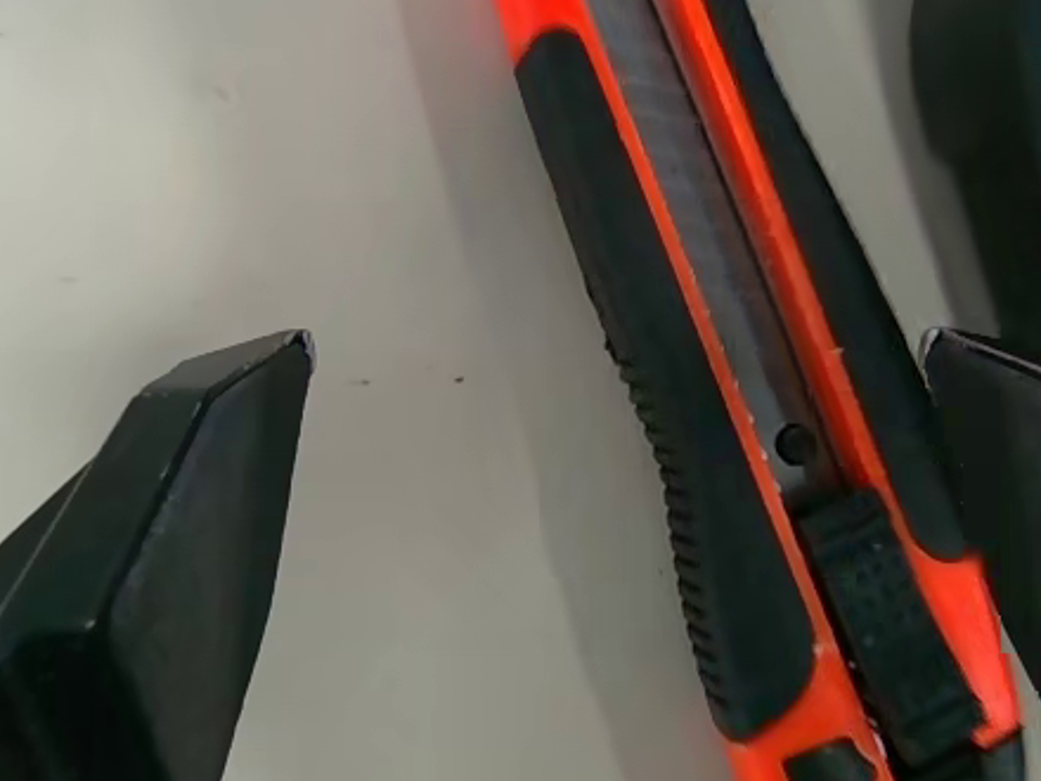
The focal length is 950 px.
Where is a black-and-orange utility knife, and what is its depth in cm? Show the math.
Pixel: (838, 609)
Opposite edges: (608, 336), (864, 257)
Apparent size = sqrt((864 - 608)^2 + (336 - 257)^2) = 268 px
Real size ≈ 3.4 cm
Distance from the camera = focal length * real size / apparent size = 950 * 3.4 / 268 = 12.1 cm
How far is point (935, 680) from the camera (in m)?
0.115
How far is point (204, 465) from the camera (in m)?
0.073
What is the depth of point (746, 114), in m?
0.119
